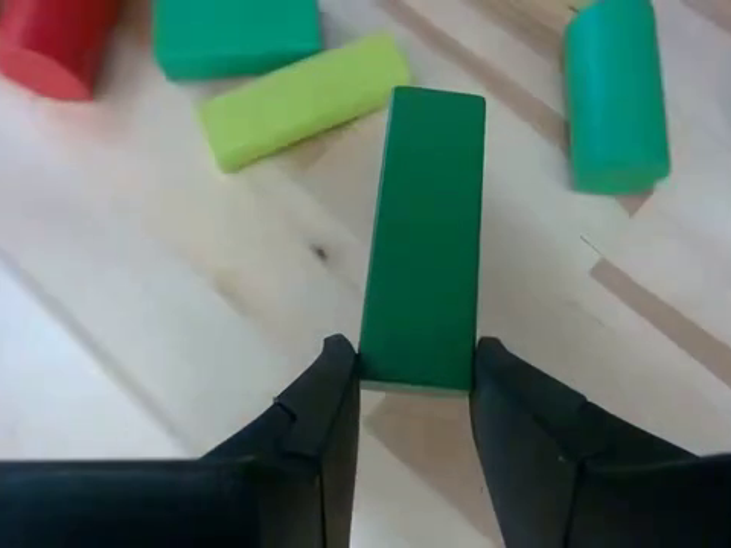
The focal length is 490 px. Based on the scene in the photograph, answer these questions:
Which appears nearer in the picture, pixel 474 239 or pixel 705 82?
pixel 474 239

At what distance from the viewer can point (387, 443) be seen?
0.157 m

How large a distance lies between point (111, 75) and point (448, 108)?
137 mm

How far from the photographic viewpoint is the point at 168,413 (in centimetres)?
15.9

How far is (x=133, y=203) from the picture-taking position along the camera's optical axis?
0.177m

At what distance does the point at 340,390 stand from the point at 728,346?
0.154 m

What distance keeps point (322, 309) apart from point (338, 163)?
0.178 feet

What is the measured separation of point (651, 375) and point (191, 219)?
0.546 feet

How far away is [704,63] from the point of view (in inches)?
7.53

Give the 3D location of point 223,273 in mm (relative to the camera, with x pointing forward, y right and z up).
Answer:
(171, -49, 0)

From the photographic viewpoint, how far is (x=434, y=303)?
11.1cm

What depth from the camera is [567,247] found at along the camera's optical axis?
0.173 meters

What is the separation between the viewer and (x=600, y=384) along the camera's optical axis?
162 millimetres

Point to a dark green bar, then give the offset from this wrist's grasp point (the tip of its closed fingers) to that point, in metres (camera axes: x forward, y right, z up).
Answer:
[422, 236], offset (0.007, 0.003, 0.029)

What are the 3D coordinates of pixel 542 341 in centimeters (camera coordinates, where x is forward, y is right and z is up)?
(16.5, 6.0, -2.3)

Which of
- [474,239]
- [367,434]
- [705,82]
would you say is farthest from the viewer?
[705,82]

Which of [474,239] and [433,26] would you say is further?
[433,26]

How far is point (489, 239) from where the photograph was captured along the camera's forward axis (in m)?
0.174
